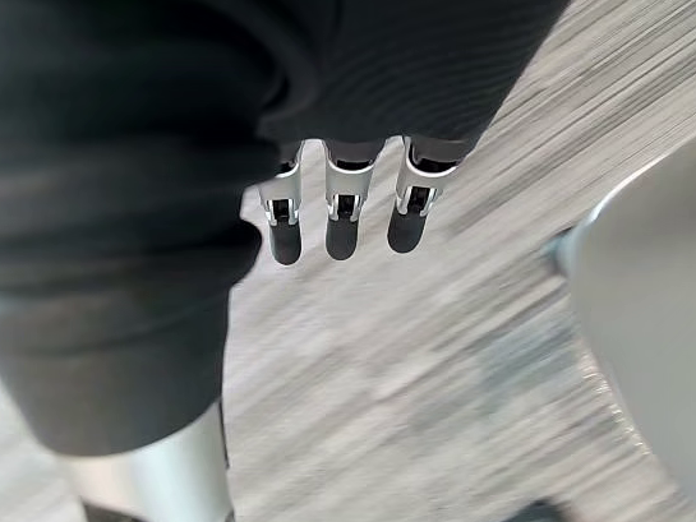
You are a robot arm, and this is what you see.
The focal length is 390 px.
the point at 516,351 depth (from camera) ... 20.1in
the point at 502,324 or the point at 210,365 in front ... The point at 210,365
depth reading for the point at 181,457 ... 2.3in
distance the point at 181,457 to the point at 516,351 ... 20.5in
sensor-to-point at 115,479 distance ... 2.2in
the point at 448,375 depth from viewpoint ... 20.0in
